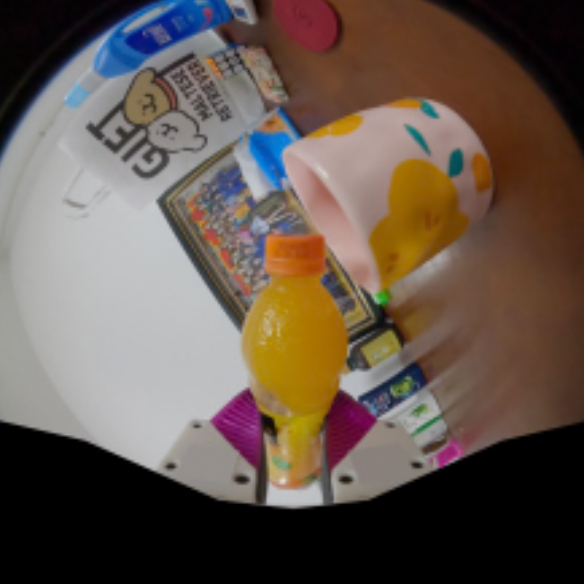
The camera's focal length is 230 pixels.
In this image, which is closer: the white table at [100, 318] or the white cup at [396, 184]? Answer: white cup
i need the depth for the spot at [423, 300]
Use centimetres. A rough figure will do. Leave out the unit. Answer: 29
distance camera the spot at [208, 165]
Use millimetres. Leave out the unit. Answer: 510
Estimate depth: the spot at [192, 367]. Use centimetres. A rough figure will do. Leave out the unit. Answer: 72
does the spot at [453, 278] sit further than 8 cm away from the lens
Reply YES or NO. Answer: YES.
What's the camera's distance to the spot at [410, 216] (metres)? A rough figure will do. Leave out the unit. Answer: 0.08
